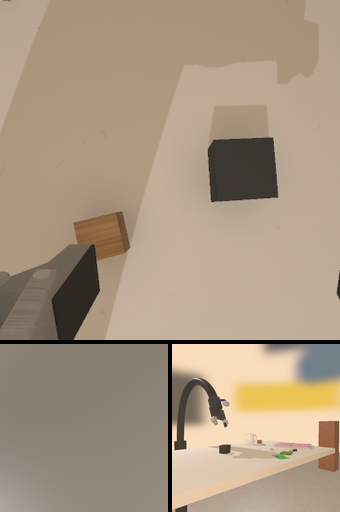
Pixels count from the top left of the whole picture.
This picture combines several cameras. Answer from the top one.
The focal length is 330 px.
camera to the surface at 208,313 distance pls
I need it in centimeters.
25.6 centimeters.
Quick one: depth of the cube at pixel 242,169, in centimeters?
22.4 centimeters.
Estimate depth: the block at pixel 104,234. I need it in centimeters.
23.5 centimeters.
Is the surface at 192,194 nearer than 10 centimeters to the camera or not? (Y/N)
N.
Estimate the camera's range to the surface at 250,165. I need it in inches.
8.8 inches.
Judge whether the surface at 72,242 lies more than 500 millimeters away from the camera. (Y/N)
N.
